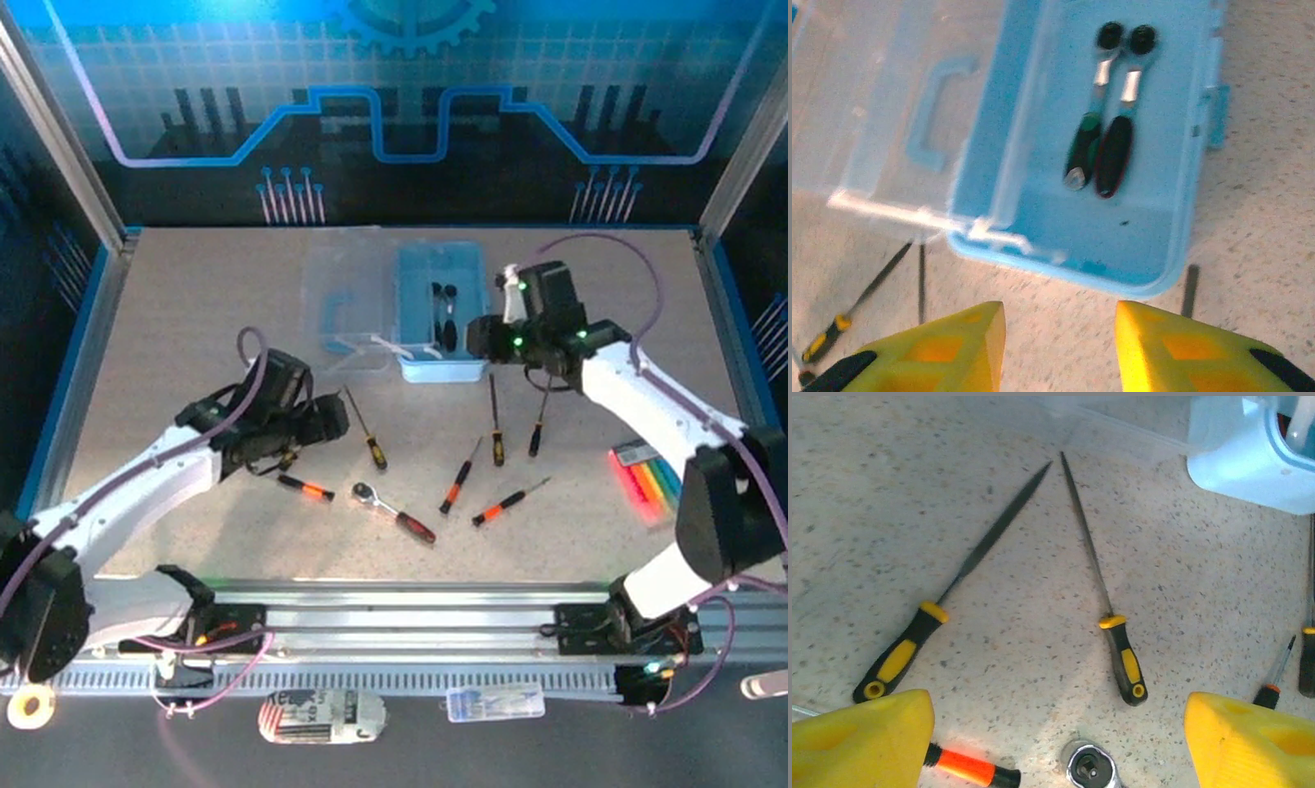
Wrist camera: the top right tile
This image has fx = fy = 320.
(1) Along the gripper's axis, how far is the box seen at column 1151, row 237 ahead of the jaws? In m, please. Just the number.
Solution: 0.130
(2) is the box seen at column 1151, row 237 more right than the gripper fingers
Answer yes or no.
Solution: Yes
